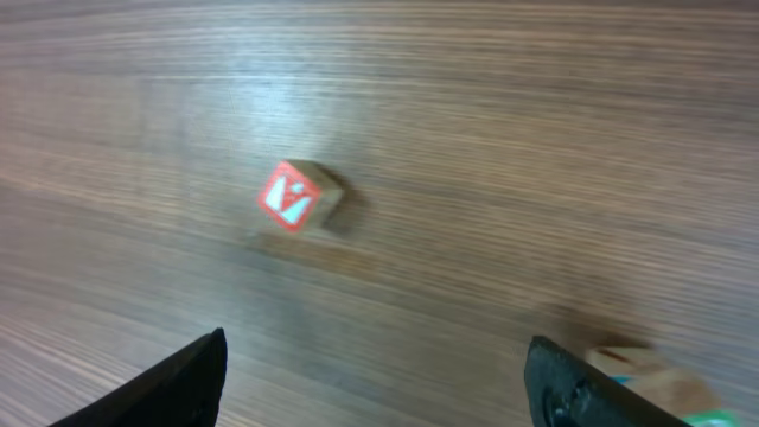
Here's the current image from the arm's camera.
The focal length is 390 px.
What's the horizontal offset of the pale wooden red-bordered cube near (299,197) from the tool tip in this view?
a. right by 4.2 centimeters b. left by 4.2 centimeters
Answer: b. left by 4.2 centimeters
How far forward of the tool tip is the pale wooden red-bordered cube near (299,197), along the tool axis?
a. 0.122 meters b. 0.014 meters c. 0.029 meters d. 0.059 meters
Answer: a. 0.122 meters
